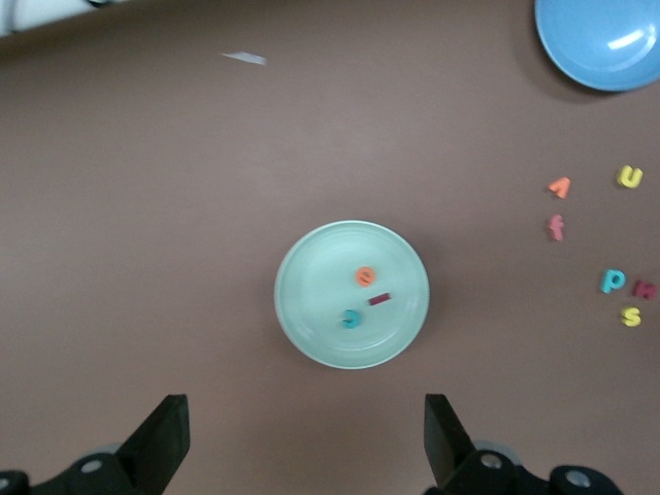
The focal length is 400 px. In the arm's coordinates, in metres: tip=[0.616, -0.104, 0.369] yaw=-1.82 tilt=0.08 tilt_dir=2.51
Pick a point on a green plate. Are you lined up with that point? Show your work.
Green plate: at (309, 329)
Where the gripper would land: (334, 253)
Error right in the image ≈ -0.035 m
Error up in the image ≈ -0.102 m
Image right, in the arm's axes = (cos(yaw), sin(yaw)) = (cos(-1.82), sin(-1.82)) = (-0.247, -0.969)
Image up, in the arm's axes = (-sin(yaw), cos(yaw)) = (0.969, -0.247)
Move = error right × image right + error up × image up = -0.035 × (-0.247, -0.969) + (-0.102) × (0.969, -0.247) = (-0.090, 0.059) m
Target = tip + move = (0.616, -0.104) + (-0.090, 0.059) = (0.526, -0.045) m
Distance to move = √((-0.090)² + 0.059²) = 0.108 m
Lined up (within 0.02 m)? 0.108 ≥ 0.02, so no
